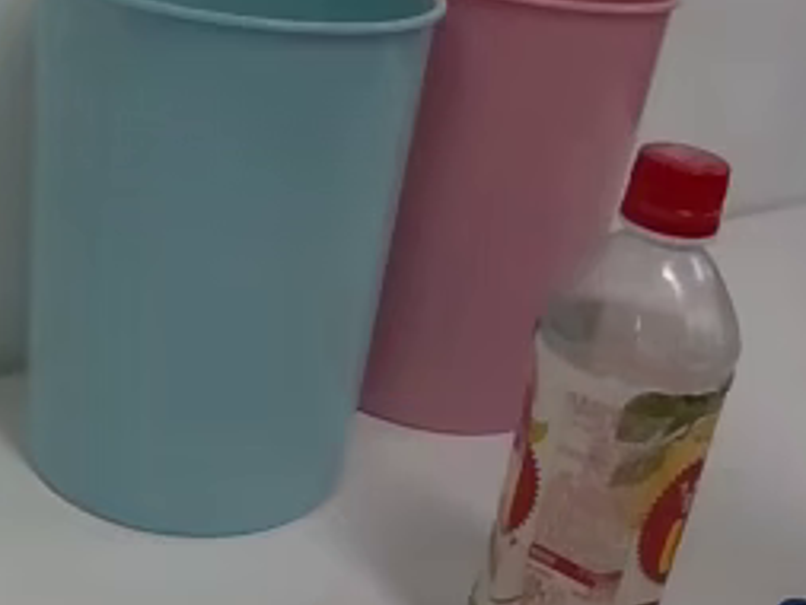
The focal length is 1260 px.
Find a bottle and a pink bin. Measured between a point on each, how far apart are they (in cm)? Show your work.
Bottle: at (622, 399), depth ≈ 37.8 cm
Pink bin: at (533, 87), depth ≈ 52.2 cm
Gap in the image plane ≈ 11.8 cm
Depth gap = 52.2 - 37.8 = 14.4 cm
Total distance = sqrt(gap in the image plane^2 + depth gap^2) = sqrt(11.8^2 + 14.4^2) = 18.6 cm
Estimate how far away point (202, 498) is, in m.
0.487
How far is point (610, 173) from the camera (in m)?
0.564
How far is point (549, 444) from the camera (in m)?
0.397
